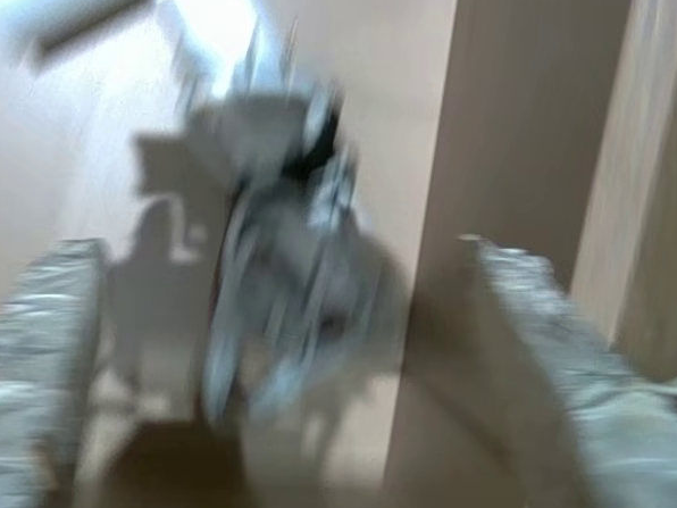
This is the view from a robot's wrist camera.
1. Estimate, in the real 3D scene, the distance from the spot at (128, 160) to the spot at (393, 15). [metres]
0.111
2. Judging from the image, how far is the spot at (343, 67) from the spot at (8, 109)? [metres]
0.123
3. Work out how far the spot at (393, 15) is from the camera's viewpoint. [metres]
0.278
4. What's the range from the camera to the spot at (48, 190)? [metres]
0.260
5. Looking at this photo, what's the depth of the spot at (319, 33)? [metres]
0.270
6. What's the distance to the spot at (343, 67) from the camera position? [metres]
0.276
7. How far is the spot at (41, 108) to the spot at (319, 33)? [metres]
0.104
